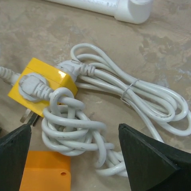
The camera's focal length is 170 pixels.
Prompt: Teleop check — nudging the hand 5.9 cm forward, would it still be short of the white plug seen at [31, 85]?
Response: no

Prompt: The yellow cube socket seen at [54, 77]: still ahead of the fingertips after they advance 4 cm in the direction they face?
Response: yes

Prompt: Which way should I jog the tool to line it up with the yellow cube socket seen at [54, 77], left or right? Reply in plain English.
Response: It's left for the yellow cube socket seen at [54, 77].

